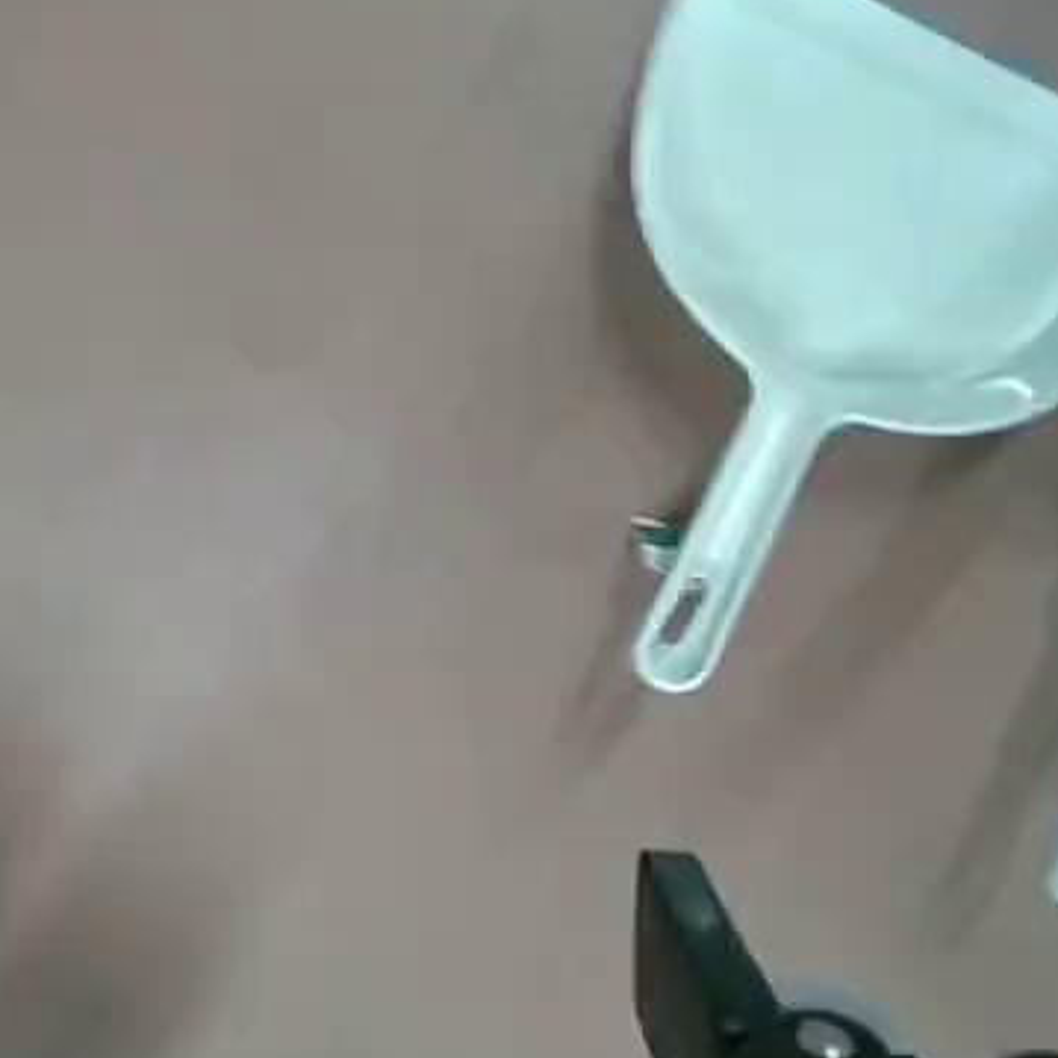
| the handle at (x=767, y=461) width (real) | 3.2 centimeters |
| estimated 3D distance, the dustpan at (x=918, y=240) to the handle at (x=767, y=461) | 12.6 centimeters |
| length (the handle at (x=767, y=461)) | 12.8 centimeters |
